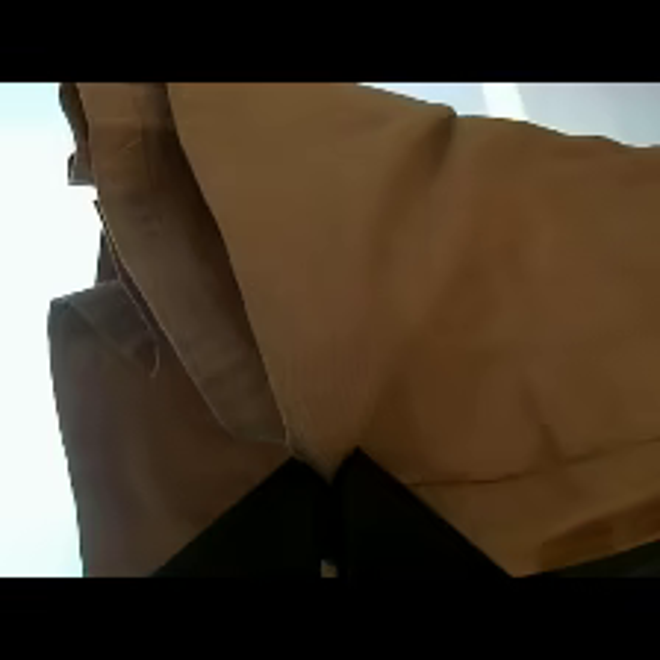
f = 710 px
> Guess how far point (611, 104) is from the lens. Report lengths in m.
0.392
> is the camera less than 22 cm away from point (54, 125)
No
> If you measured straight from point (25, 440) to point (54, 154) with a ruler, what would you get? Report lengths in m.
0.110
